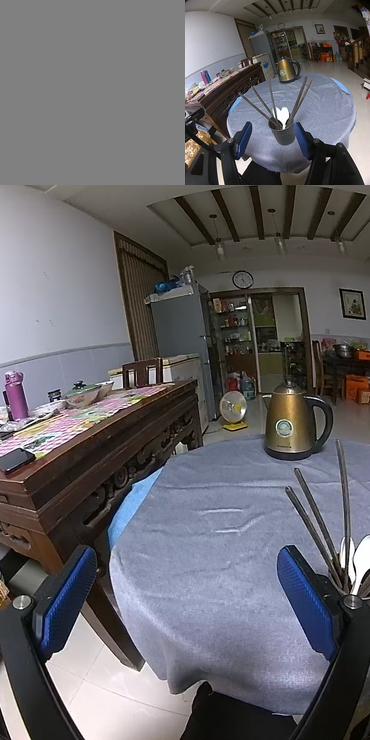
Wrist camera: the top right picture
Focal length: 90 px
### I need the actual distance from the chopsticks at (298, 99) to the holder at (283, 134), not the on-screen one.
0.4 ft.

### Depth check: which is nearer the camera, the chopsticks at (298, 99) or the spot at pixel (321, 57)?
The chopsticks at (298, 99).

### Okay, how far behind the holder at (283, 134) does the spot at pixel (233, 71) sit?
3.0 ft.

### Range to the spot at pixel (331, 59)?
11.1 ft.

